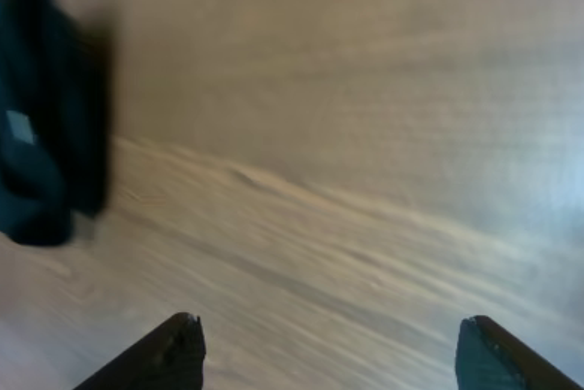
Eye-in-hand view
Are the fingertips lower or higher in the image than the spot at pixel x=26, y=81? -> lower
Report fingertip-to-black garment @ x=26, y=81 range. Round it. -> approx. 44 cm
